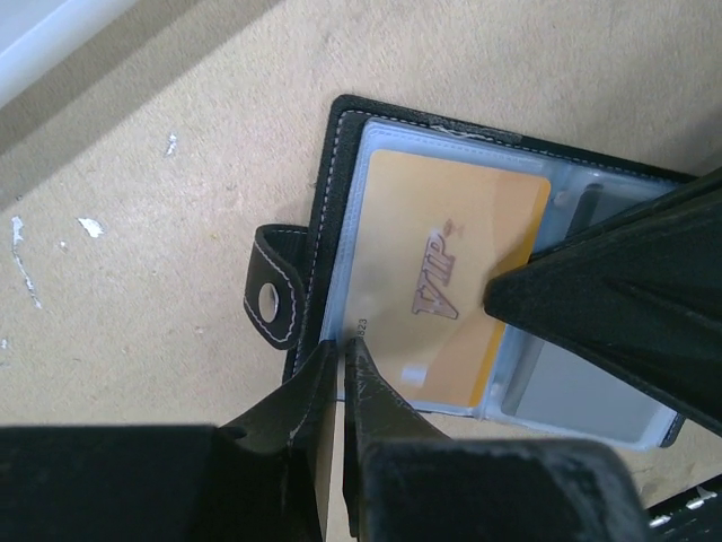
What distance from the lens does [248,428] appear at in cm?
7.4

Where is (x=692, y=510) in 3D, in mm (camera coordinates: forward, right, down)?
(204, 152, 110)

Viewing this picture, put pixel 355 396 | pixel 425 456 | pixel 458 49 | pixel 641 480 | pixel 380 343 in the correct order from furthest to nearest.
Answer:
pixel 641 480, pixel 380 343, pixel 458 49, pixel 355 396, pixel 425 456

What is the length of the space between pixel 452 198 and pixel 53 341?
140mm

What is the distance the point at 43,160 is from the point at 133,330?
58 mm

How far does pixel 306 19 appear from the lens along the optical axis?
0.12 metres

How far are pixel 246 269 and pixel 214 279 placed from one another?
11 mm

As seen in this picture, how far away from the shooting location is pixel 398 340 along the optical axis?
0.490ft

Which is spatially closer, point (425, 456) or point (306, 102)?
point (425, 456)

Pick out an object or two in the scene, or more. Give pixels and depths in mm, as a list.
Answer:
- gold credit card (451,272): 142 mm

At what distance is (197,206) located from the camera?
135mm

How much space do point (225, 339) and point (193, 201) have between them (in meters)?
0.05

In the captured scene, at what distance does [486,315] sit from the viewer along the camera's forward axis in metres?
0.15

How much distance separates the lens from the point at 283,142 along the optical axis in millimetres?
131

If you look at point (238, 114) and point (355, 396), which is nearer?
point (355, 396)

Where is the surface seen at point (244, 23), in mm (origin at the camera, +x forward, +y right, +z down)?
(119, -33, -69)

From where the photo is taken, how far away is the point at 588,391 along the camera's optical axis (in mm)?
157

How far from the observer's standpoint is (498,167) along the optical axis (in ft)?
0.44
